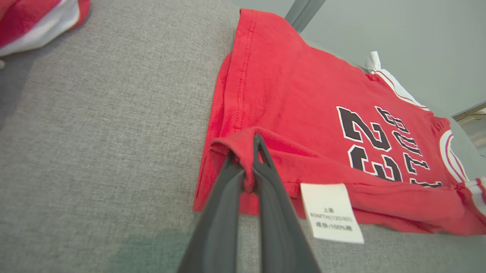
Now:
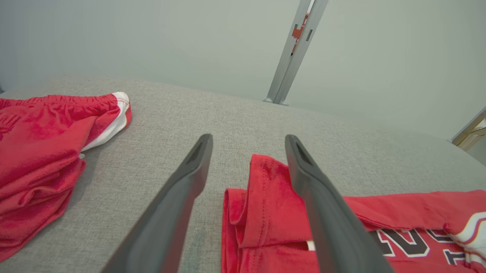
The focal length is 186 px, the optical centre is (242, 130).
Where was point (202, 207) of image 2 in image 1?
[187, 169]
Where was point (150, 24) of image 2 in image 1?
out of view
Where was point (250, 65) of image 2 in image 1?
out of view
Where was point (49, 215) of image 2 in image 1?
out of view
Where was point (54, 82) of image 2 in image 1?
out of view
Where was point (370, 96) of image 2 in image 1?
[398, 50]
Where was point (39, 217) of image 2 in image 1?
out of view
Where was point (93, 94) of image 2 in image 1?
out of view
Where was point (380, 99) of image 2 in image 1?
[406, 57]
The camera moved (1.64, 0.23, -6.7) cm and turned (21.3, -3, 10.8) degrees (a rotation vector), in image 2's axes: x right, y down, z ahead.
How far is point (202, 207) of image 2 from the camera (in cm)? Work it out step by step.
Same point in image 1: (187, 169)
Lens distortion: small
Without the rotation = (187, 169) rotated by (-21.3, 3, -10.8) degrees = (206, 261)
Shift in y = 261 − 207 = 54 px
Pixels from centre = 261 − 130 = 131 px
Depth = (focal length × move down − pixels from centre × move ahead) / shift = (186 × 0.23 − 131 × (-6.7)) / 54 = (42.78 − (-877.7)) / 54 = 920.48 / 54 = 17.0 cm
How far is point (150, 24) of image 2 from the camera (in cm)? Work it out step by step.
Same point in image 1: out of view, so can't triangulate
Depth by eye ≈ 54.1 cm
